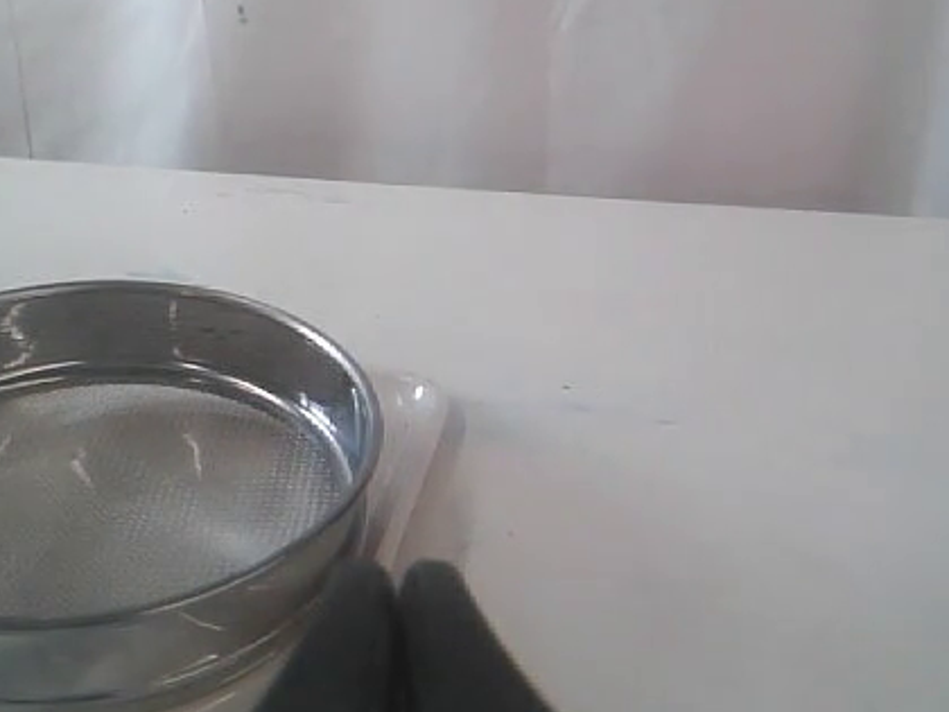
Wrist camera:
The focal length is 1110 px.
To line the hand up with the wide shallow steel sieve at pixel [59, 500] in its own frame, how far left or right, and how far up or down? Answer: Move the gripper 118 mm left and 124 mm down.
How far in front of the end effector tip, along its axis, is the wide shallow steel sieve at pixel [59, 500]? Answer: Roughly 274 mm ahead of the tips.
